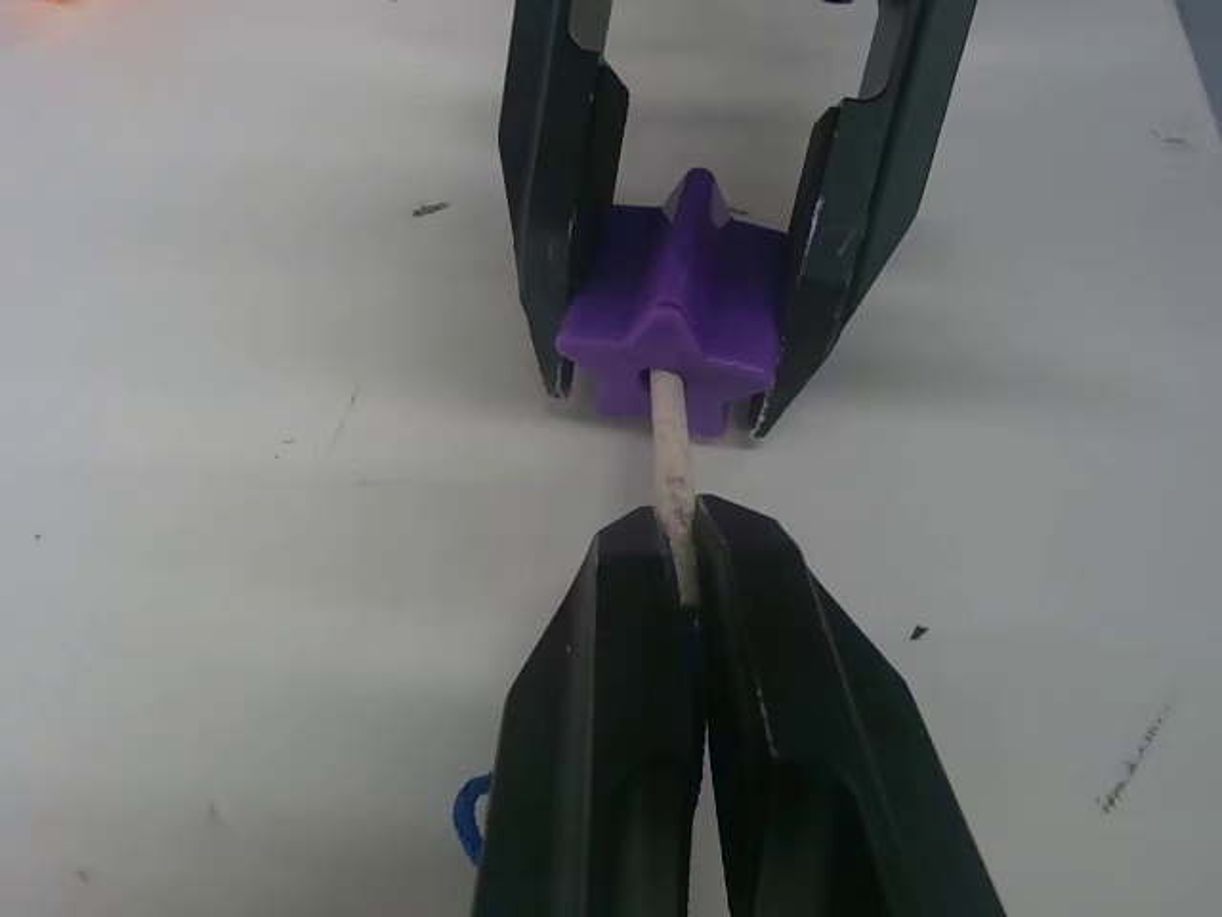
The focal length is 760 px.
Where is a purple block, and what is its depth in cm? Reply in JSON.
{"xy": [678, 316], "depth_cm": 10.6}
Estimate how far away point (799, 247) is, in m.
0.107
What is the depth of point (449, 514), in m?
0.124
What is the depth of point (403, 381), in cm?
13.6
